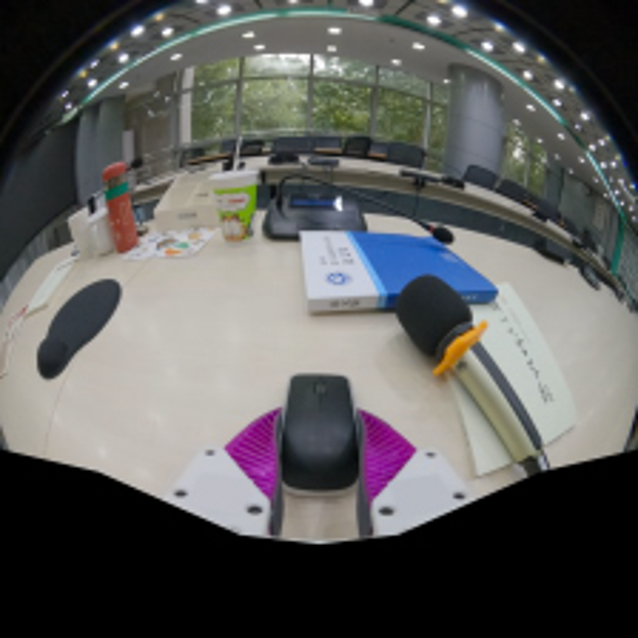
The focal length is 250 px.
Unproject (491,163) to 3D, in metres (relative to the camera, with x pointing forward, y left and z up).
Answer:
(2.525, -2.652, 2.382)

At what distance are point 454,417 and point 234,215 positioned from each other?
438mm

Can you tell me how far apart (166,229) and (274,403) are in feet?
1.786

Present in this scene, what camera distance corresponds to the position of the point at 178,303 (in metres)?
0.306

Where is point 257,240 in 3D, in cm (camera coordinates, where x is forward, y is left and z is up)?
(46.0, 12.0, 15.1)

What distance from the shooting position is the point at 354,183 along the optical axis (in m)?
1.431

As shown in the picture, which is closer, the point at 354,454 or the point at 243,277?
the point at 354,454

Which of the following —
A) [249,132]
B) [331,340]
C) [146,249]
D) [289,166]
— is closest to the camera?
[331,340]

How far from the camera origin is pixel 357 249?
388 mm

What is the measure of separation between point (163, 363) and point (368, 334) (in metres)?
0.234

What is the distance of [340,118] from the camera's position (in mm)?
3603

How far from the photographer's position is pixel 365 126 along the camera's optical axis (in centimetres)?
371.3

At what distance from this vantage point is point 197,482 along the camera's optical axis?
0.070 m

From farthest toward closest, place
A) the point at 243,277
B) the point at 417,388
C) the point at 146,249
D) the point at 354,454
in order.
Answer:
1. the point at 146,249
2. the point at 243,277
3. the point at 417,388
4. the point at 354,454

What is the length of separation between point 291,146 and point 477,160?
2.784 metres

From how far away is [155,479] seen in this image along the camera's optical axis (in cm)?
13.6

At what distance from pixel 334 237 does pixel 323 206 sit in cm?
11.0

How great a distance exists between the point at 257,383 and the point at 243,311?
0.108 m

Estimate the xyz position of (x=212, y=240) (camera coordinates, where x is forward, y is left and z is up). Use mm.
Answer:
(462, 220, 159)

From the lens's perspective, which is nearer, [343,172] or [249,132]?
[343,172]

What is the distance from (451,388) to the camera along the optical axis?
8.85 inches

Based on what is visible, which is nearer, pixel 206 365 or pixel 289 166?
pixel 206 365

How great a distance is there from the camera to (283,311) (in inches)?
11.98
